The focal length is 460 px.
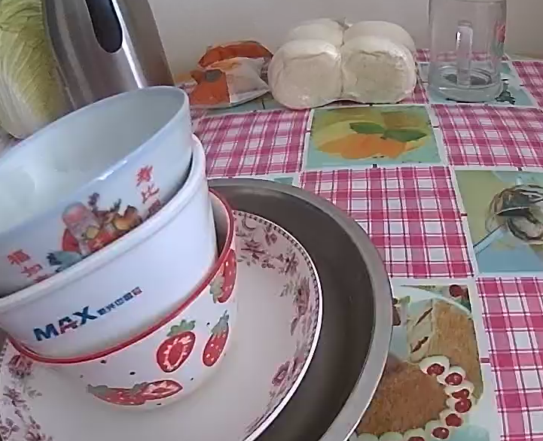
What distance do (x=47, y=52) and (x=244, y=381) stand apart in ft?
1.725

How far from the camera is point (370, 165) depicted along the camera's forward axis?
38.1 centimetres

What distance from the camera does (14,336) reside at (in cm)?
14.9

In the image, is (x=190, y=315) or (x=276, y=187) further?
(x=276, y=187)

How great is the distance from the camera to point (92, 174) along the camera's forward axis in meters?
0.213

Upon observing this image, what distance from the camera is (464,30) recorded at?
381 mm

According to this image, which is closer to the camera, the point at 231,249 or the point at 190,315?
the point at 190,315

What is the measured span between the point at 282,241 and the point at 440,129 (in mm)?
238

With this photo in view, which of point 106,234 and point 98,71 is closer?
point 106,234

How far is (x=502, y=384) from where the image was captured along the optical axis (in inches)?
8.31

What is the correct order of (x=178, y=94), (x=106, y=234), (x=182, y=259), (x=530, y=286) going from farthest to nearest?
(x=530, y=286)
(x=178, y=94)
(x=182, y=259)
(x=106, y=234)

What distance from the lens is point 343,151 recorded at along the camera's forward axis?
0.402m

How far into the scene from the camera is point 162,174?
14.8 centimetres

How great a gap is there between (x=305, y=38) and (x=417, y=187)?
0.716 ft

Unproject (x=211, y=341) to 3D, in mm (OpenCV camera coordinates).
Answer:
(-25, 49, 183)

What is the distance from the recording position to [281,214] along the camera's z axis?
0.876ft

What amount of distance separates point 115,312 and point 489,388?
18.7 centimetres

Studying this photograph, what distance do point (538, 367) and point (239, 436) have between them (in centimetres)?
16.7

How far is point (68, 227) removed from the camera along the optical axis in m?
0.127

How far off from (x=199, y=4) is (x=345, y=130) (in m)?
0.349

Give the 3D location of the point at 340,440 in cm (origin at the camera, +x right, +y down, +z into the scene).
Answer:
(2.4, 7.5, 14.4)

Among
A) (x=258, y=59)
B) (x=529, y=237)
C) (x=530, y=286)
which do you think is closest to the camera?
(x=530, y=286)

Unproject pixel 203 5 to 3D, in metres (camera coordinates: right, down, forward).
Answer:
(-0.101, -0.318, 0.621)
